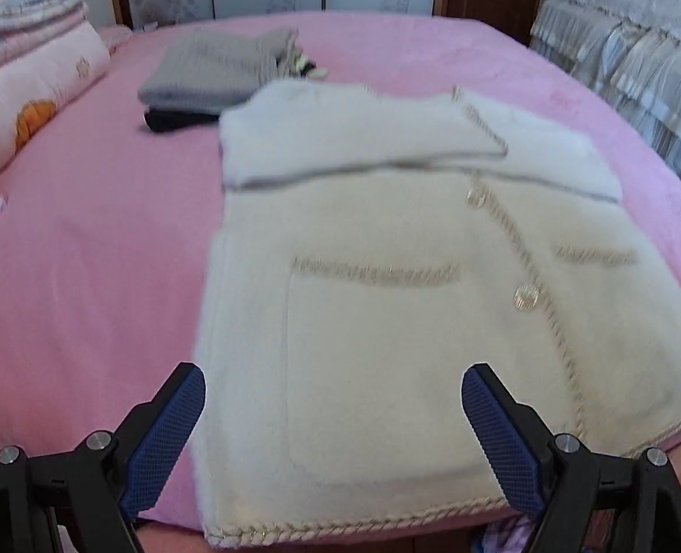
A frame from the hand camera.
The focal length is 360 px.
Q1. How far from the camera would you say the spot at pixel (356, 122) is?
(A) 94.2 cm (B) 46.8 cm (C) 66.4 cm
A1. B

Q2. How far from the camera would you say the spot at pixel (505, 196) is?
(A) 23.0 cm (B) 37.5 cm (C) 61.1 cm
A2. B

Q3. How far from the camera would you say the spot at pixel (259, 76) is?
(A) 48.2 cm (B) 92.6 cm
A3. A

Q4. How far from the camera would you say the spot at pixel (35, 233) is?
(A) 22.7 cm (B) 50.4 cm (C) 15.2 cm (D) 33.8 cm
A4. D

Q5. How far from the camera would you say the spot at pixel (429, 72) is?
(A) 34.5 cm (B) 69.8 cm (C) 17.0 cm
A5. B

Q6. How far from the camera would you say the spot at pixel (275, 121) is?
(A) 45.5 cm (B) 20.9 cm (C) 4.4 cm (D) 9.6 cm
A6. A

